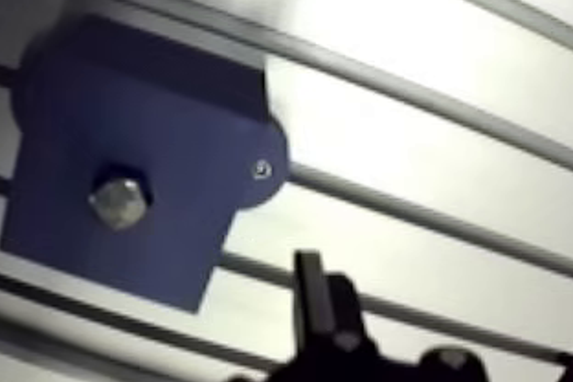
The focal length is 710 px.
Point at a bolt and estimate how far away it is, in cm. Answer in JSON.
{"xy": [118, 199], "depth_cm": 21.7}
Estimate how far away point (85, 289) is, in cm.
32.2
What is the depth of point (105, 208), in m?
0.218
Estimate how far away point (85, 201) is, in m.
0.226
